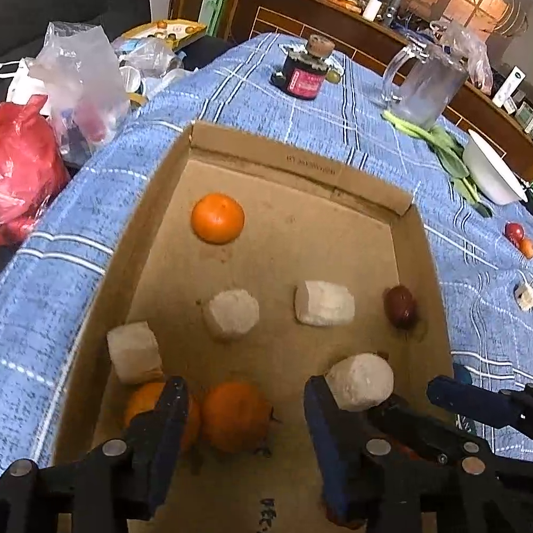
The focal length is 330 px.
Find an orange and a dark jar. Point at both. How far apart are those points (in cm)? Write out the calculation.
Orange: at (216, 214), depth ~ 19.4 cm
Dark jar: at (302, 75), depth ~ 33.5 cm
Difference across the image ~ 24.2 cm
Depth difference = 33.5 - 19.4 = 14.1 cm
Straight-line distance = sqrt(difference across the image**2 + depth difference**2) = sqrt(24.2**2 + 14.1**2) = 28.0 cm
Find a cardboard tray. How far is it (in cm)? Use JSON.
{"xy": [317, 217], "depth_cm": 25.4}
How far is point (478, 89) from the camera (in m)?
0.644
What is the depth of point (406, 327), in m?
0.220
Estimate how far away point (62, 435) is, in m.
0.108
